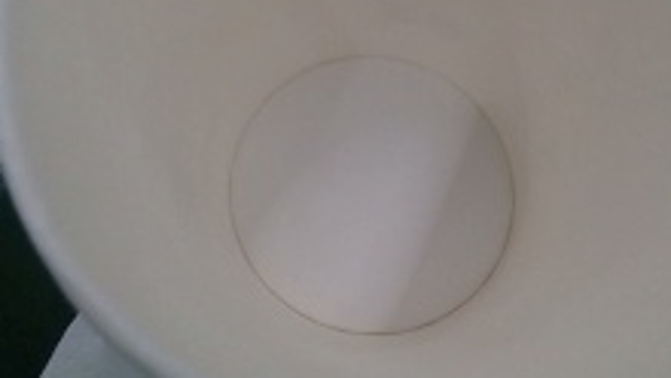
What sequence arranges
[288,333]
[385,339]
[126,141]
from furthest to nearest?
1. [385,339]
2. [288,333]
3. [126,141]

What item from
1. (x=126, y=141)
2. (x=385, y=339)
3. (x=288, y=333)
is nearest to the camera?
(x=126, y=141)

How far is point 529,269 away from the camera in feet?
0.314

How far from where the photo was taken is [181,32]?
0.083m

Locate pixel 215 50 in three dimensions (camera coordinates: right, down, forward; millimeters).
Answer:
(-17, -20, 93)

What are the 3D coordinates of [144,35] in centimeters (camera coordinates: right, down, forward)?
(-2.2, -1.8, 7.6)

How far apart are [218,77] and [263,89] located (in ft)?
0.105

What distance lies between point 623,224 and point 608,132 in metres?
0.013

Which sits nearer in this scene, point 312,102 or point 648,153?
point 648,153

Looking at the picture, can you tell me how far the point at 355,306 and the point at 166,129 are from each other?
0.056 m

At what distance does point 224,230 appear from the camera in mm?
119

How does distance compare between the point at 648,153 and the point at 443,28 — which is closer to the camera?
the point at 648,153

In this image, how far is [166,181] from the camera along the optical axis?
0.084 meters

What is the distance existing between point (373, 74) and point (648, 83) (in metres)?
0.065

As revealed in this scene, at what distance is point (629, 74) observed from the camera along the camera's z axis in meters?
0.081

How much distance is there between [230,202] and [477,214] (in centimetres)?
4.8

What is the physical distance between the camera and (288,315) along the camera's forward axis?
0.399ft

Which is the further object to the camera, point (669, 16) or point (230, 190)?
point (230, 190)

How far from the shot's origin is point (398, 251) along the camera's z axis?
0.128 meters

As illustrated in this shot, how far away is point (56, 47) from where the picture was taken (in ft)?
0.198

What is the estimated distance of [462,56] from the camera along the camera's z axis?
0.414 feet

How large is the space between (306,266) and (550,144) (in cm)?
5.1

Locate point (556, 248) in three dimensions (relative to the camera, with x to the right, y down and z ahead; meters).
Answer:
(0.030, 0.008, 0.091)
